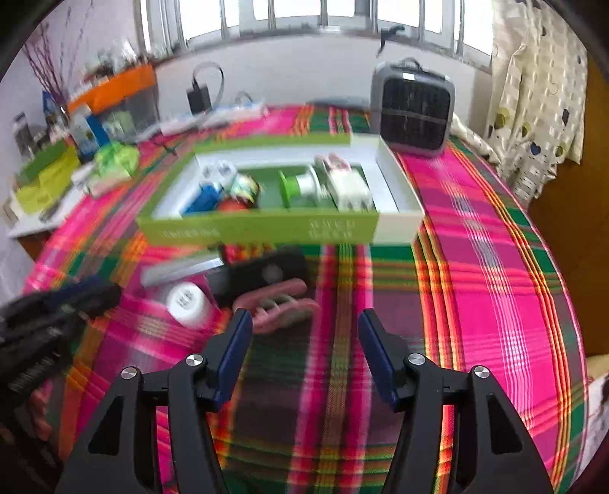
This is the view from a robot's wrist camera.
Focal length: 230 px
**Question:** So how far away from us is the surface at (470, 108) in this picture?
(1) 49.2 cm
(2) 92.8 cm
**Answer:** 1

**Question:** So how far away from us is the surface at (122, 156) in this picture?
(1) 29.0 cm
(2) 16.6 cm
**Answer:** 1

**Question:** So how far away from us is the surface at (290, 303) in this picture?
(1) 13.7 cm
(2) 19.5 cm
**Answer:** 1

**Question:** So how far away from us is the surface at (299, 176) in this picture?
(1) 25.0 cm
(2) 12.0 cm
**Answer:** 1

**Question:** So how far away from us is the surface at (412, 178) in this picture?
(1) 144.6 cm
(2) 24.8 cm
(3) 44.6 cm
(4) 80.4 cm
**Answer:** 2

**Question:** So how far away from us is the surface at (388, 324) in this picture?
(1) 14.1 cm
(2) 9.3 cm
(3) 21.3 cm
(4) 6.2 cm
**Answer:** 1

